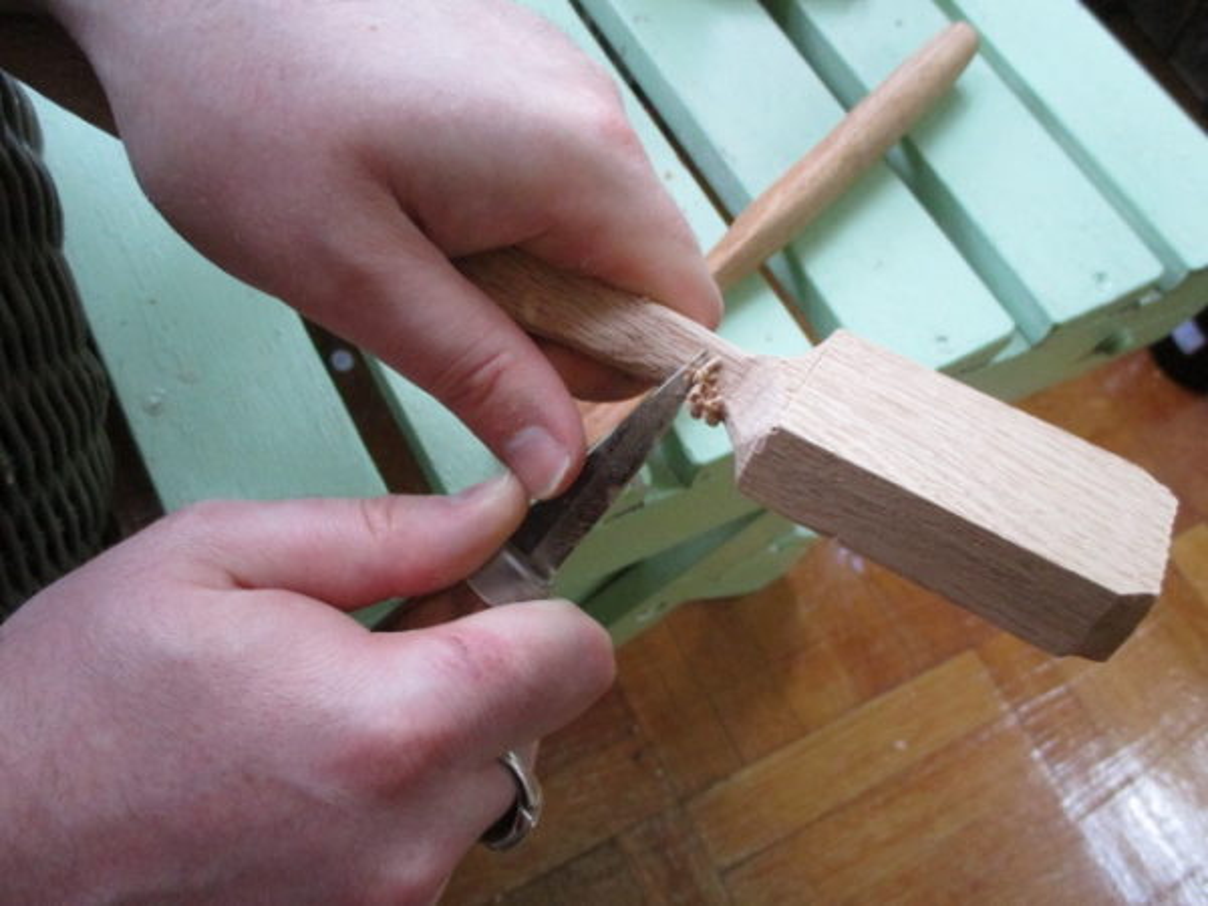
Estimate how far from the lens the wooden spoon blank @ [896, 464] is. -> approximately 277 millimeters
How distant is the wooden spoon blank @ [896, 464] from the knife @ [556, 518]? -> approximately 82 millimeters
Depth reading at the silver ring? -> approximately 312 millimeters
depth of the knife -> approximately 326 millimeters
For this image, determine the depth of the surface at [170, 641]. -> approximately 288 millimeters
